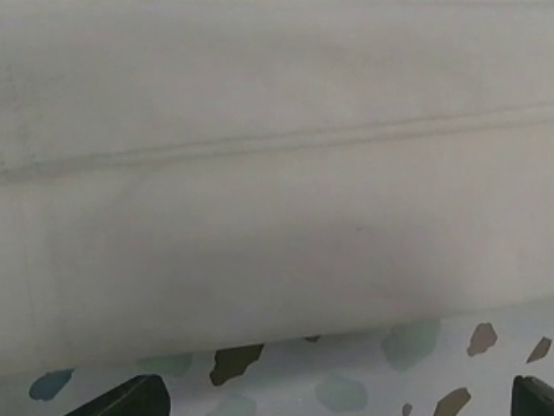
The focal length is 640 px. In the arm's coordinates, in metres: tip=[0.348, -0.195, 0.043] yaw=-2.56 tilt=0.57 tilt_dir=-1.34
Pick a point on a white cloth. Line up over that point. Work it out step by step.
White cloth: pixel (192, 117)
Spot straight below the gripper: (316, 340)
Gap right in the image ≈ -0.029 m
Gap up in the image ≈ 0.060 m
Image right, in the arm's axes = (cos(yaw), sin(yaw)) = (cos(-2.56), sin(-2.56)) = (-0.836, -0.549)
Image up, in the arm's axes = (-sin(yaw), cos(yaw)) = (0.549, -0.836)
Move = gap right × image right + gap up × image up = -0.029 × (-0.836, -0.549) + 0.060 × (0.549, -0.836) = (0.057, -0.034) m
New position = tip + move = (0.348, -0.195) + (0.057, -0.034) = (0.405, -0.229) m
Distance to move = √(0.057² + (-0.034)²) = 0.066 m
Lined up already (within 0.02 m)? 0.066 ≥ 0.02, so no
